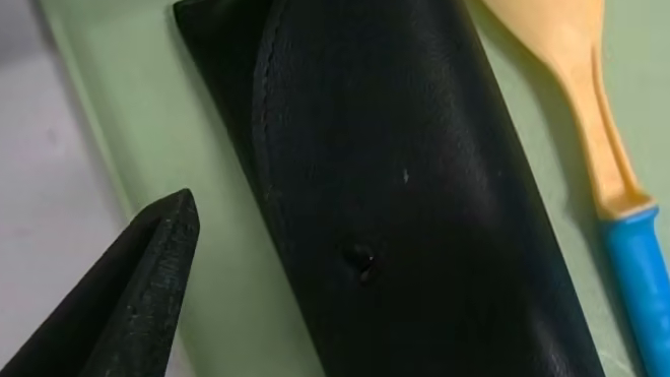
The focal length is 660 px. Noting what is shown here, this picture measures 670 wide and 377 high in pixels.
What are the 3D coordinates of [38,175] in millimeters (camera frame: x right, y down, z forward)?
(-84, -3, 193)

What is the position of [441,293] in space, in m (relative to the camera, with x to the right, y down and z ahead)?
(0.026, 0.025, 0.154)

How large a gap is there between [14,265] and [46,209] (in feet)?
0.059

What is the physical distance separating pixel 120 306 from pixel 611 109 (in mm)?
157

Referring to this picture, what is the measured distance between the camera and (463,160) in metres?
0.154

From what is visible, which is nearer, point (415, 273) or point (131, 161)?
point (415, 273)

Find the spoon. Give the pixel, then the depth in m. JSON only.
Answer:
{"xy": [603, 162], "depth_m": 0.182}

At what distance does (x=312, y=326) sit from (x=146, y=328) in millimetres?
71

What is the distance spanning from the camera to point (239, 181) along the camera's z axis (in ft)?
0.623

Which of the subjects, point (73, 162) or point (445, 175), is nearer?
point (445, 175)

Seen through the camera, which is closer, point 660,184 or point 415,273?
point 415,273

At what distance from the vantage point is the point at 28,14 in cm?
19.6

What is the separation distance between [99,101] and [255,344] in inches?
3.17

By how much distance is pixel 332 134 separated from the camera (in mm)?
157

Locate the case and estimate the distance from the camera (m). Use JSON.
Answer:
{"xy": [410, 274], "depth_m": 0.155}

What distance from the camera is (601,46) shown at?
0.599 feet

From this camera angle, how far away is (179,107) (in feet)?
0.626

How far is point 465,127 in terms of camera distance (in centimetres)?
15.4

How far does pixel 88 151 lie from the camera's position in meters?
0.193
